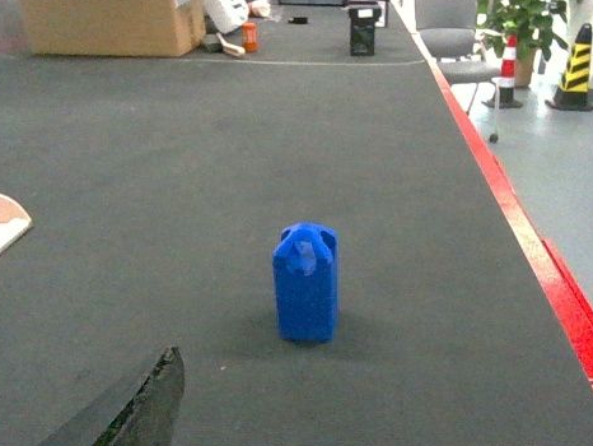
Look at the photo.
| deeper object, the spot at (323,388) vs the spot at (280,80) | The spot at (280,80). |
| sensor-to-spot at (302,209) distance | 0.656 metres. |
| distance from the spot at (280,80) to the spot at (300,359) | 0.971 metres. |
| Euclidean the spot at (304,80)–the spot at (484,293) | 0.900 metres. |
